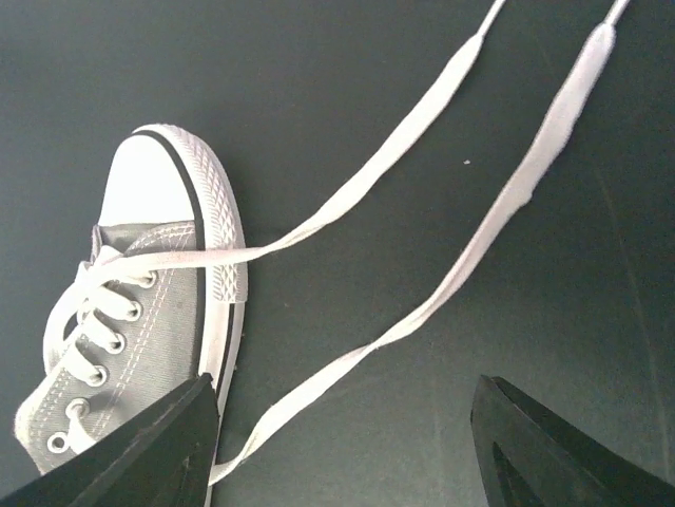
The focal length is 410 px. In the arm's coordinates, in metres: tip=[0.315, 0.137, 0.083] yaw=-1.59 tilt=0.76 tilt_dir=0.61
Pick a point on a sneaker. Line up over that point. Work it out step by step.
Sneaker: pixel (151, 330)
Spot straight below the gripper: (441, 363)
Error right in the image: about -0.123 m
Error up in the image: about 0.012 m
Image right, in the arm's axes = (cos(yaw), sin(yaw)) = (cos(-1.59), sin(-1.59)) = (-0.019, -1.000)
Image up, in the arm's axes = (-sin(yaw), cos(yaw)) = (1.000, -0.019)
Move = error right * image right + error up * image up = -0.123 * (-0.019, -1.000) + 0.012 * (1.000, -0.019) = (0.014, 0.123) m
New position = tip + move = (0.315, 0.137) + (0.014, 0.123) = (0.329, 0.260) m
Length of the move = sqrt(0.014^2 + 0.123^2) = 0.124 m
Lined up already (within 0.02 m)? 0.124 >= 0.02, so no
